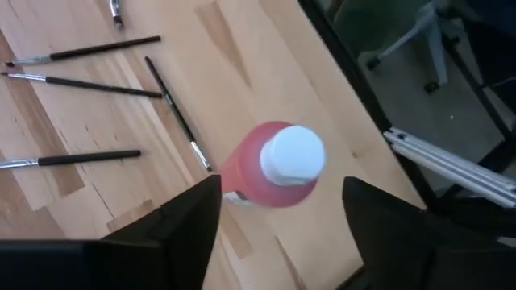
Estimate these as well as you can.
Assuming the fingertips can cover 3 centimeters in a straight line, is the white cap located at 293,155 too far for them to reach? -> no
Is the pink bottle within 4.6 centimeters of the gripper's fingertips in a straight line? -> yes
